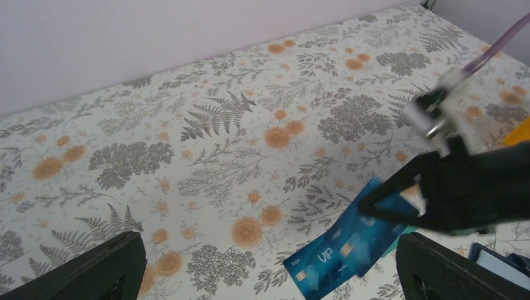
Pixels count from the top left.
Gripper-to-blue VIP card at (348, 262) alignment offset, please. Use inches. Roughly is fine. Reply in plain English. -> It needs 3 inches to the right and 6 inches down.
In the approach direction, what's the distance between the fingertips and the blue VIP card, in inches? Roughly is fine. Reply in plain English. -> That'd be 5 inches.
